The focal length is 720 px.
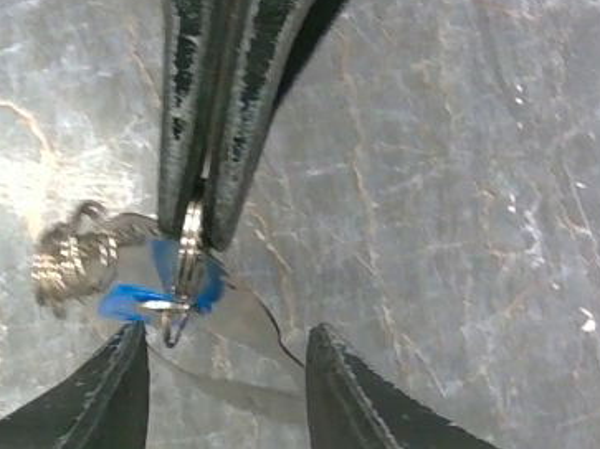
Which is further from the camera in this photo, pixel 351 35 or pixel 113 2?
pixel 351 35

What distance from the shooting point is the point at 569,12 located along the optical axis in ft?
1.378

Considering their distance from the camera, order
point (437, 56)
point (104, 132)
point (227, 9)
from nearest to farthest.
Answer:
1. point (227, 9)
2. point (104, 132)
3. point (437, 56)

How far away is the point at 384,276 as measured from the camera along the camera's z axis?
0.360 m

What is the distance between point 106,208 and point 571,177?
245mm

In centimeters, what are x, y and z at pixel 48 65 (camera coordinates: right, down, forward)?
(-12.3, -7.8, 34.1)

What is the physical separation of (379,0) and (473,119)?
0.081m

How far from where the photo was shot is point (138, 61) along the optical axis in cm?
35.3

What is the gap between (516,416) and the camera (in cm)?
36.0

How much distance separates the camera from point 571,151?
40.0 centimetres

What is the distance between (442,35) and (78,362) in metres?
0.254

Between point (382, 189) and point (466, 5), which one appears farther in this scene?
point (466, 5)

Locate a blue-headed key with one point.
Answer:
[139, 297]

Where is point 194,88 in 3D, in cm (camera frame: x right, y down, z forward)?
(-1.6, -2.1, 10.9)

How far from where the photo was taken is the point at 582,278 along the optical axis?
15.19 inches

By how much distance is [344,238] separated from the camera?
14.13 inches

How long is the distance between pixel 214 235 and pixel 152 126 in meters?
0.236

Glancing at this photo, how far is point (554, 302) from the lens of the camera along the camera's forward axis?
0.379 metres
